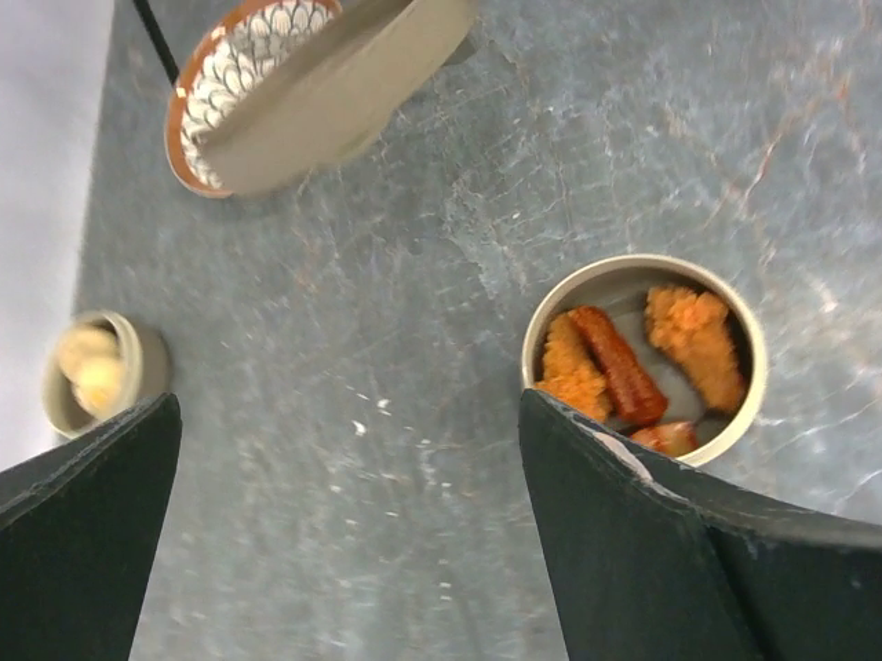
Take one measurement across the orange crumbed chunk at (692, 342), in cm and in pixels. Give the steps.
Real size ~ 6.3 cm
Endpoints: (679, 287), (707, 405)
Apparent size = sqrt((707 - 679)**2 + (405 - 287)**2) = 121 px
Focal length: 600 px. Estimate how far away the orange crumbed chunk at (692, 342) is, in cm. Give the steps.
Depth = focal length * real size / apparent size = 600 * 6.3 / 121 = 31.2 cm
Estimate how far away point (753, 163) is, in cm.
33.9
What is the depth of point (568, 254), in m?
0.381
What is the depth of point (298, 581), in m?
0.421
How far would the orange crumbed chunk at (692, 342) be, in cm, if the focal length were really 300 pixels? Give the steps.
Depth = focal length * real size / apparent size = 300 * 6.3 / 121 = 15.6 cm
